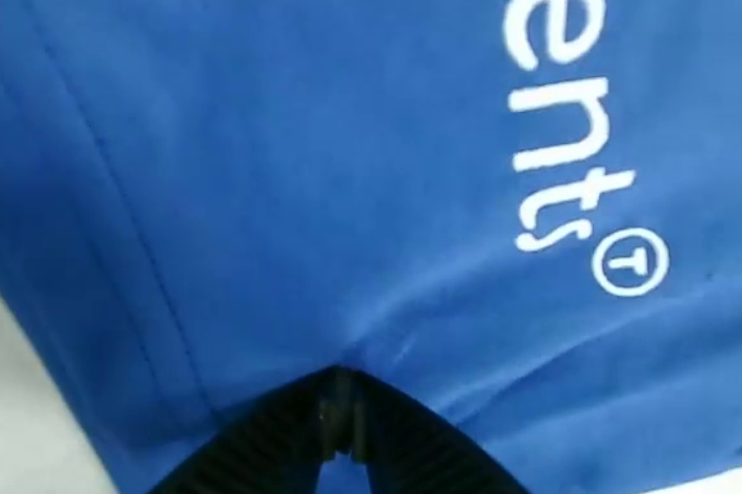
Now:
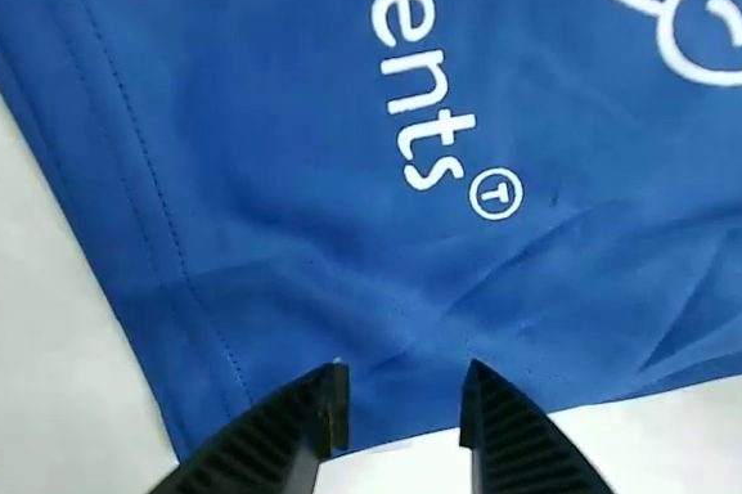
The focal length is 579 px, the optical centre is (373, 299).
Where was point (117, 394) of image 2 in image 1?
out of view
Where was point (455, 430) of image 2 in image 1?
out of view
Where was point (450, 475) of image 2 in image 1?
out of view
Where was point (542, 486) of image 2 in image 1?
on the gripper
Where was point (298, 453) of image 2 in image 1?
on the gripper
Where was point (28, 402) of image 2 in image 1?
out of view
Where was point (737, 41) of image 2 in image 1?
out of view
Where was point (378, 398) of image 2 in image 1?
out of view
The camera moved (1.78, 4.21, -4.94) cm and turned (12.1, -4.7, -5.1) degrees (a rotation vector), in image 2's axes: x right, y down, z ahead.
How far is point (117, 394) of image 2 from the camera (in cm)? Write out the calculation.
Same point in image 1: out of view, so can't triangulate
Depth: about 17.2 cm
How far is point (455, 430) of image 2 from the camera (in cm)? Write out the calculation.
Same point in image 1: out of view, so can't triangulate
Depth: about 17.7 cm
